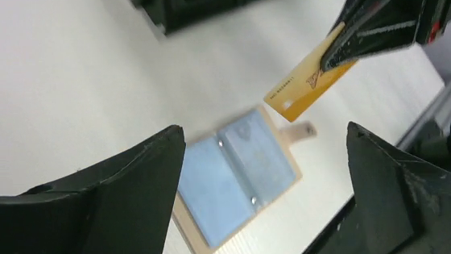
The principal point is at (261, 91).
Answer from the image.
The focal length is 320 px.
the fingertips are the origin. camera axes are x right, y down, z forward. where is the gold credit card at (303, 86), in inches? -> (1.3, -0.9, 4.5)
